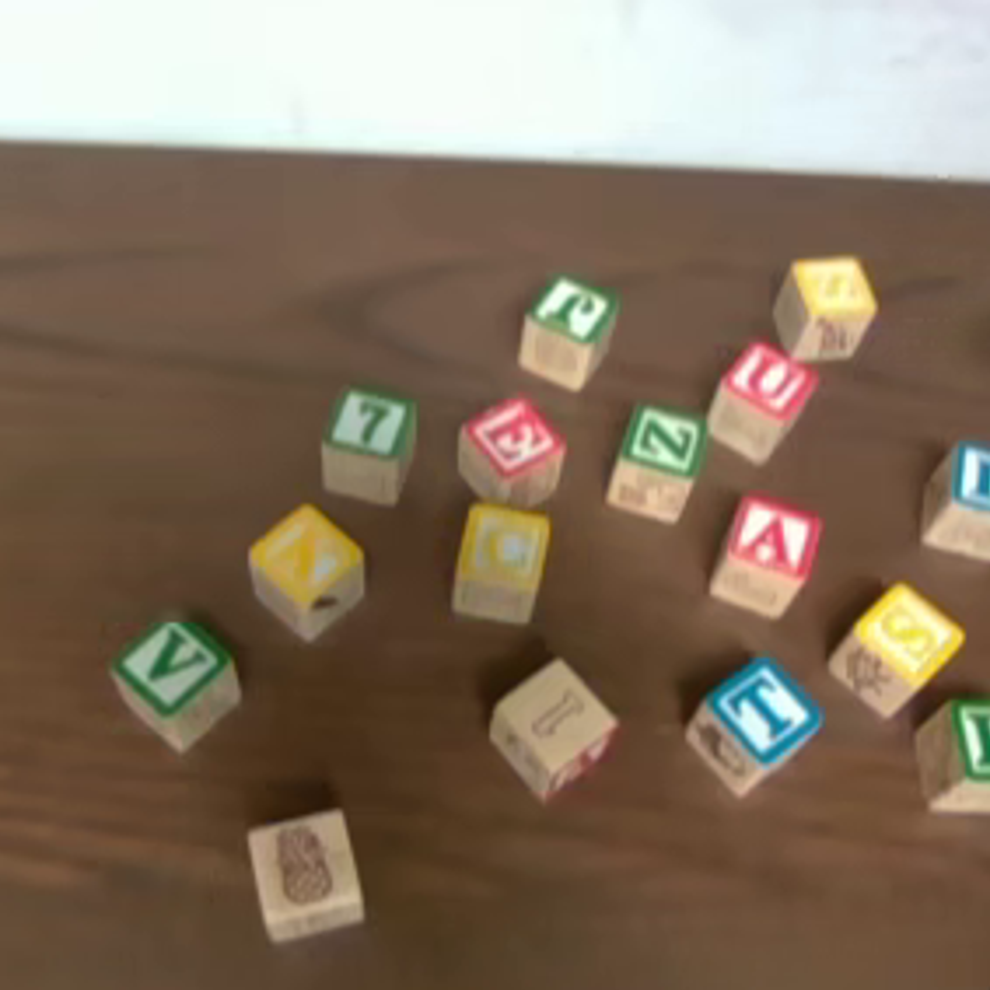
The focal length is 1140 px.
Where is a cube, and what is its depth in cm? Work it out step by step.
Position in the image: (306, 561)
Edges: (268, 532), (347, 611)
Apparent size = √((347 - 268)² + (611 - 532)²) = 112 px
True size ≈ 4.0 cm
Distance from the camera = focal length × true size / apparent size = 1140 × 4.0 / 112 = 40.7 cm
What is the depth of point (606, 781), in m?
0.399
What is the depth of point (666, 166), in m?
0.554
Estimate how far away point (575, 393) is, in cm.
48.3
